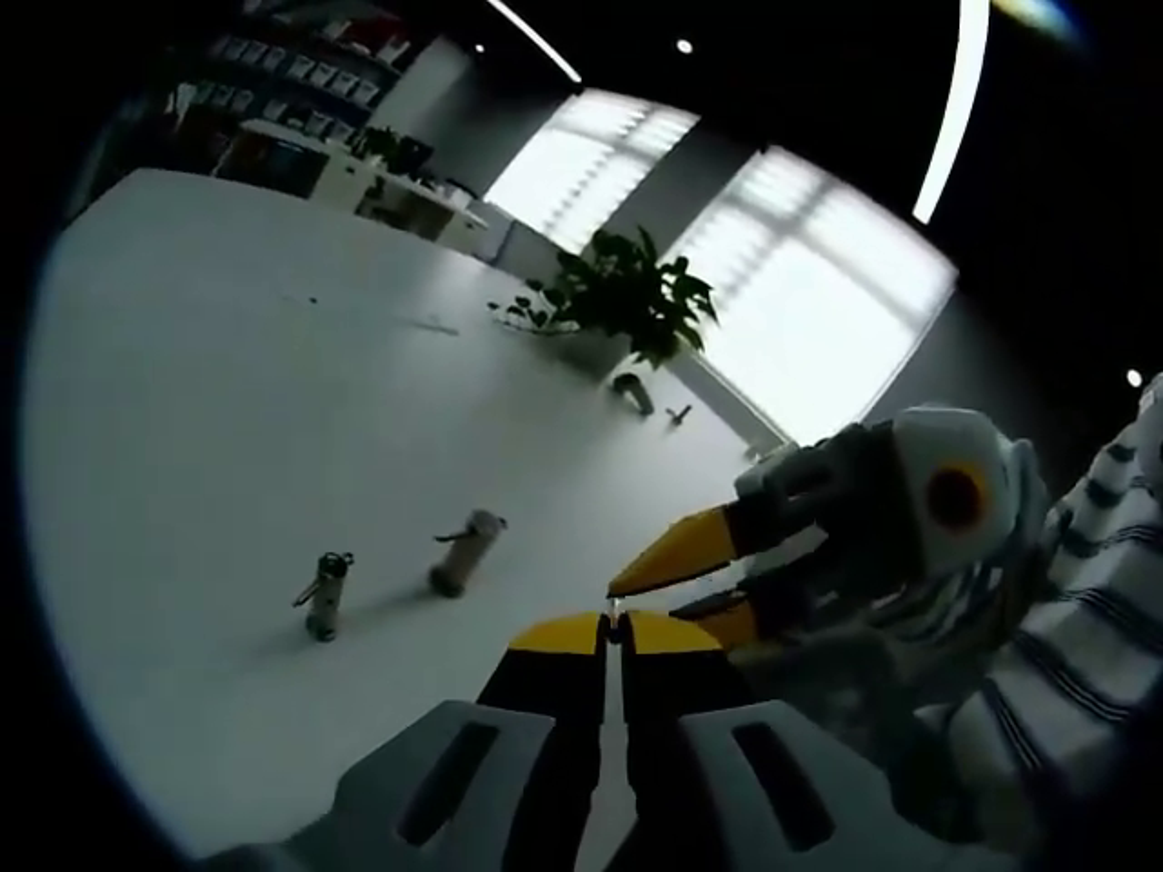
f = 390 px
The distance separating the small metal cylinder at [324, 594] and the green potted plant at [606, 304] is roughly 0.824 m.
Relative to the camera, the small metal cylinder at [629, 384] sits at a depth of 0.920 m.
